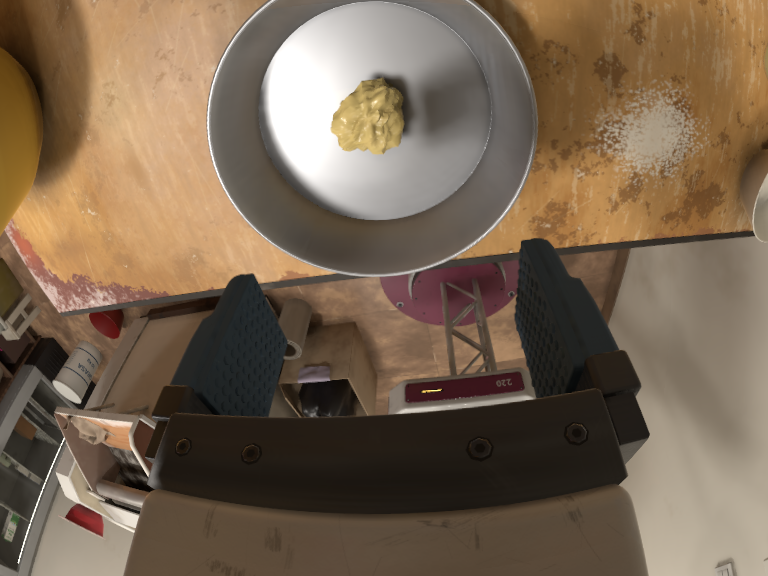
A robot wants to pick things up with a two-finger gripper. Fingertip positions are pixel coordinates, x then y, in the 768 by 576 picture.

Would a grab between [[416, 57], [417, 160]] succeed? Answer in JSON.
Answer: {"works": false, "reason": "slips"}

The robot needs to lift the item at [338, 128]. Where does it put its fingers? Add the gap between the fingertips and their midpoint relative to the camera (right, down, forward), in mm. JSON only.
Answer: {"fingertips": [[324, 100], [419, 128]], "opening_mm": 67, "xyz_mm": [-8, -117, 226]}

